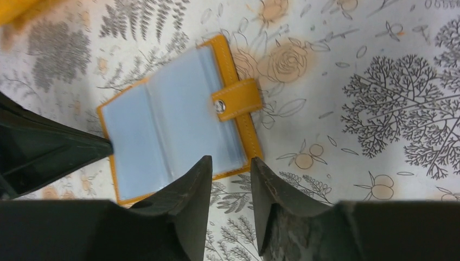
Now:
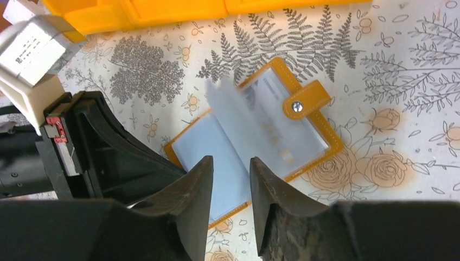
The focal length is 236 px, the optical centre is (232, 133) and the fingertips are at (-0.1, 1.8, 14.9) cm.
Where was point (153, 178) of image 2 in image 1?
[69, 152]
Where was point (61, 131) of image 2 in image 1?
out of view
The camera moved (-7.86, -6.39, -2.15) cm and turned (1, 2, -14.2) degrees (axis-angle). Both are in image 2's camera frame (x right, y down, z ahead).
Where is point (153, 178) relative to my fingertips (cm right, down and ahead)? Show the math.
Same point in image 1: (69, 152)
Lens distortion: small
Without the rotation = (69, 152) rotated by (-1, -2, 14.2) degrees = (56, 114)
Shift in x = 56 - 153 = -97 px
Pixels from centre = 56 - 232 = -176 px
Depth = (focal length * move right - pixels from centre * move ahead) / shift = (236 * (-7.86) - (-176) * (-2.15)) / (-97) = (-1854.96 - 378.4) / (-97) = -2233.36 / (-97) = 23.0 cm
Right of the camera = (x - centre x) * depth / focal length = (153 - 232) * 23.0 / 236 = -7.7 cm
Down from the camera = (y - centre y) * depth / focal length = (178 - 133) * 23.0 / 236 = 4.4 cm
Offset = (right, down, depth) - fingertips = (-7.7, 4.4, 23.0) - (-0.1, 1.8, 14.9) = (-7.6, 2.6, 8.1) cm
Would closing now pinch that exact spot? no
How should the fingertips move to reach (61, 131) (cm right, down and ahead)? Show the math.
Same point in image 1: out of view, so can't triangulate
Depth: about 16.1 cm
Right of the camera = (x - centre x) * depth / focal length = (61 - 232) * 16.1 / 236 = -11.7 cm
Down from the camera = (y - centre y) * depth / focal length = (131 - 133) * 16.1 / 236 = -0.1 cm
Offset = (right, down, depth) - fingertips = (-11.7, -0.1, 16.1) - (-0.1, 1.8, 14.9) = (-11.6, -1.9, 1.2) cm
Would closing now pinch that exact spot? no
